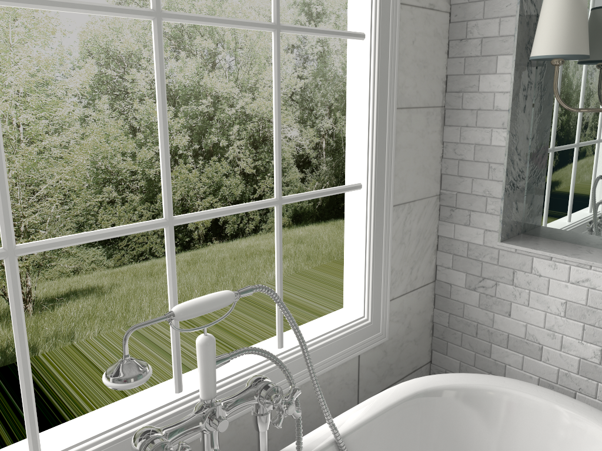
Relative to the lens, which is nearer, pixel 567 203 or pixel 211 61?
pixel 567 203

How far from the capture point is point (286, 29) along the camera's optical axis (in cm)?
154

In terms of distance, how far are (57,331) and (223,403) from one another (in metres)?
5.77

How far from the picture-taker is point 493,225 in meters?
2.04

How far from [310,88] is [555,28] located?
23.0 feet

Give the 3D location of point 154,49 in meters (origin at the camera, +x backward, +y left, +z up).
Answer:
(-1.28, 0.36, 0.38)

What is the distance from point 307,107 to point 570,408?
23.9 feet

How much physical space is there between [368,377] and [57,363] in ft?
16.8

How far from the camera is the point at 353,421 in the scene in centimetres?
158

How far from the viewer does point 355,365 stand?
1.98 m

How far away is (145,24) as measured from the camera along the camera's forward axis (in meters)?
6.46

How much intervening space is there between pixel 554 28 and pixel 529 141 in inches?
20.5

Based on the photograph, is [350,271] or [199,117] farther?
[199,117]

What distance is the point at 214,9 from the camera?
23.3 ft

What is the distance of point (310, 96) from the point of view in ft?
28.1

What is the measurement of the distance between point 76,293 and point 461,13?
583 centimetres

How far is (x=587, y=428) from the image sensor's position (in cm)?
159

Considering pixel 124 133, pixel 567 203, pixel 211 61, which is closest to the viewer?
pixel 567 203

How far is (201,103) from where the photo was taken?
7.17m

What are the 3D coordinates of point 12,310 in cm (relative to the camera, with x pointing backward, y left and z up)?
(-114, 63, -23)

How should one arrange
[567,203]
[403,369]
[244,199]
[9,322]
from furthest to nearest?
1. [244,199]
2. [9,322]
3. [403,369]
4. [567,203]

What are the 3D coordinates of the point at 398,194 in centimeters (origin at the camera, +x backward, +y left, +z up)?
(-200, -37, 3)

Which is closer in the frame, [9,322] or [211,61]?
[9,322]
